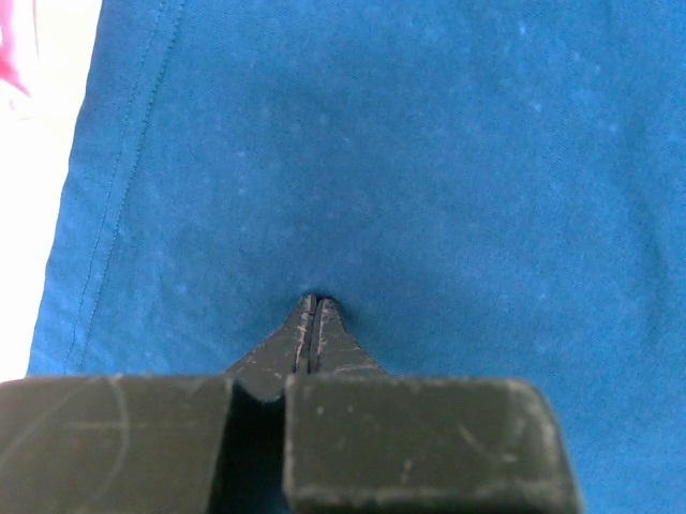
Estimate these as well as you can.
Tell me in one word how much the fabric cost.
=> Unknown
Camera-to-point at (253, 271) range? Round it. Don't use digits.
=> six inches
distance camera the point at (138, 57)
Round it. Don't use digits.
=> five inches
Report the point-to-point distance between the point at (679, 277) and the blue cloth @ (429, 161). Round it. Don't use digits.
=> three inches
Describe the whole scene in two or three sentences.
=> A dark gripper points at a piece of blue cloth that fills most of the view. The cloth has a stitched hem along its left edge, beyond which is a bright white area. A bit of something pink shows in the top left corner.
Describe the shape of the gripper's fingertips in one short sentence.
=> They taper to narrow, slightly rounded points.
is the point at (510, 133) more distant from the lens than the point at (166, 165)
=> no
